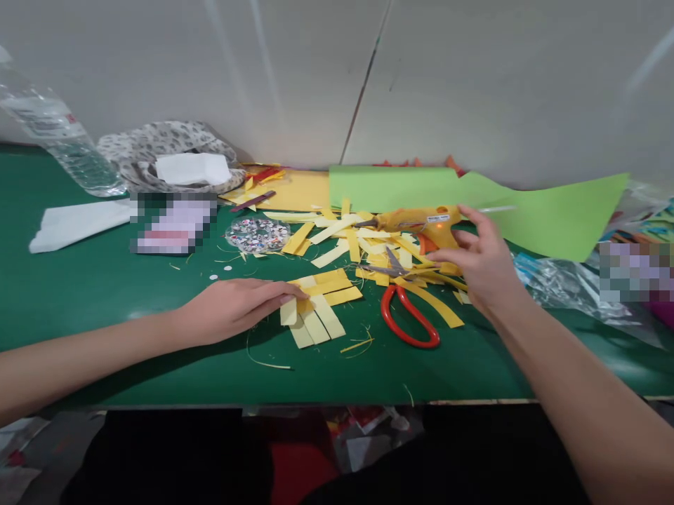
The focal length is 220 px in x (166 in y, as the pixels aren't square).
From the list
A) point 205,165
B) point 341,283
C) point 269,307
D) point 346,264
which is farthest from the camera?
point 205,165

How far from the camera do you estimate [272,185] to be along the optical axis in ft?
1.517

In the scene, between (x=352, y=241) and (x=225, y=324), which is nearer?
(x=225, y=324)

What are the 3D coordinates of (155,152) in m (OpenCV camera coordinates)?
(-0.346, -0.253, 0.380)

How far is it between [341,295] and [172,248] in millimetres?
251

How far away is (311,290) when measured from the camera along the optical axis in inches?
11.39

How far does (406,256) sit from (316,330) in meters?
0.209

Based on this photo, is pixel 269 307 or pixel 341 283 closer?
pixel 269 307

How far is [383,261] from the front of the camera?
1.143 feet

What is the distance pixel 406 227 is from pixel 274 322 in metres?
0.205

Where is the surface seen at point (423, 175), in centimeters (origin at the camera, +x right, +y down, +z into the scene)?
(19.9, -23.7, 53.8)

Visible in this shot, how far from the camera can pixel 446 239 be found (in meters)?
0.260

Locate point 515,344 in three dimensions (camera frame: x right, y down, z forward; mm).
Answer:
(150, 103, 208)

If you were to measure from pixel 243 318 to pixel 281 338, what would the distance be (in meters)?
0.059

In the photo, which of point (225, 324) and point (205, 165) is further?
point (205, 165)

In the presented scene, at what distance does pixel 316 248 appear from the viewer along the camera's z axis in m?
0.348

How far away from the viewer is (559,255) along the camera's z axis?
44.8 centimetres

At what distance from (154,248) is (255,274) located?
0.504 ft

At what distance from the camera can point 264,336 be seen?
0.234 m

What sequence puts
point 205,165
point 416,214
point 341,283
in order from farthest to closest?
point 205,165 > point 341,283 > point 416,214

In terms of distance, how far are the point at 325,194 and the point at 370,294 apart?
29.7 centimetres

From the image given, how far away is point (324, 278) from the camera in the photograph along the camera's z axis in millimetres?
304

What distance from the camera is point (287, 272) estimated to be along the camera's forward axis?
11.99 inches
